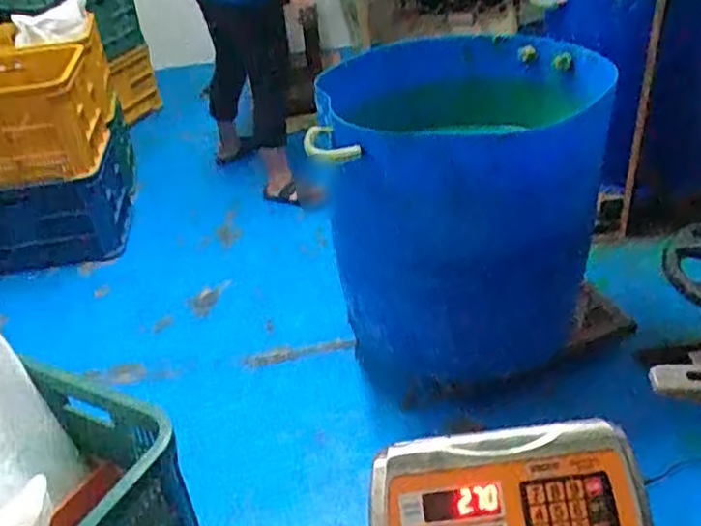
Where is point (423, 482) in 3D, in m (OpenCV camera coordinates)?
(0.066, 0.199, 0.616)

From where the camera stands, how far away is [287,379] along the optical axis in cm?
171.0

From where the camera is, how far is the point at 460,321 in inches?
59.54

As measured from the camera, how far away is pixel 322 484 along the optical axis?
59.56 inches

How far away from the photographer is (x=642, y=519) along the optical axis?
61.0 cm

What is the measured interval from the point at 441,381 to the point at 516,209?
42.8cm

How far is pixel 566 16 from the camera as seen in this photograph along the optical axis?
1769 millimetres

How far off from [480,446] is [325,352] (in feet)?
3.830

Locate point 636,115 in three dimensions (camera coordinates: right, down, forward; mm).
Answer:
(779, -401, 1853)

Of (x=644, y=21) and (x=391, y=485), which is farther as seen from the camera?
(x=644, y=21)

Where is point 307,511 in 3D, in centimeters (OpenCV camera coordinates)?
(-9.1, 53.0, 145.5)

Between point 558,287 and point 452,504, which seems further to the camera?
point 558,287

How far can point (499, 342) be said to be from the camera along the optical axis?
4.968ft

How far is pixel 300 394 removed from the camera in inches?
66.63

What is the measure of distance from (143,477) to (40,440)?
0.210 m

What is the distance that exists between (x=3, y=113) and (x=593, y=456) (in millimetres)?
1743

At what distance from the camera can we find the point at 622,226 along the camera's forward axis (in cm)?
200.1

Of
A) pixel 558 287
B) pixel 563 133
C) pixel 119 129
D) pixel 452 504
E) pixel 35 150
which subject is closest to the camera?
pixel 452 504

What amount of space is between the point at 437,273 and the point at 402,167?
0.884 ft

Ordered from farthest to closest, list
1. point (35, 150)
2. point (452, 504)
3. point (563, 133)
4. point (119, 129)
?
point (119, 129) → point (35, 150) → point (563, 133) → point (452, 504)

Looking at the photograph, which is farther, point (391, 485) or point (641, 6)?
point (641, 6)

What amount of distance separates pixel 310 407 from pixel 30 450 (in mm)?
854

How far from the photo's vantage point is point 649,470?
4.350 ft
